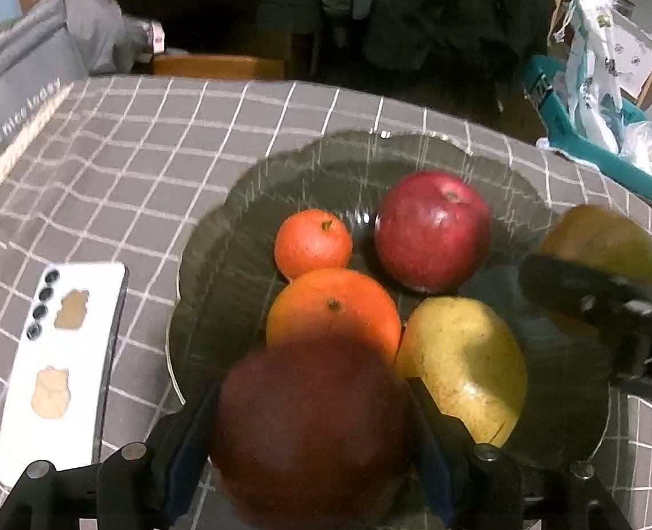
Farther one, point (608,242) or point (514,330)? point (514,330)
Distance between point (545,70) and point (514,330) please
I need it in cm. 55.2
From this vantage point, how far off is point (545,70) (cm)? 46.5
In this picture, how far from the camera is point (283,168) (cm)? 22.3
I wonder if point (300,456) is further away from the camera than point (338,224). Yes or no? no
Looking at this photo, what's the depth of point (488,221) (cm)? 18.4
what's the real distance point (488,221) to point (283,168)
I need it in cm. 13.2
